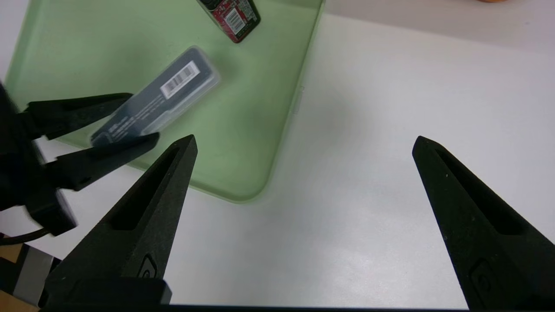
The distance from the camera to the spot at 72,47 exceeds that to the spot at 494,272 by 29.8 cm.
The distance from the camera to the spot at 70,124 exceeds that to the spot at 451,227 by 16.2 cm.
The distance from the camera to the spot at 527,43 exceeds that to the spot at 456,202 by 18.8 cm.
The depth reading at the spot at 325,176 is 29.4 cm.
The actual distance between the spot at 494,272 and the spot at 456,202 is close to 2.2 cm.
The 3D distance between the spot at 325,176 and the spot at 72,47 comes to 36.4 cm.
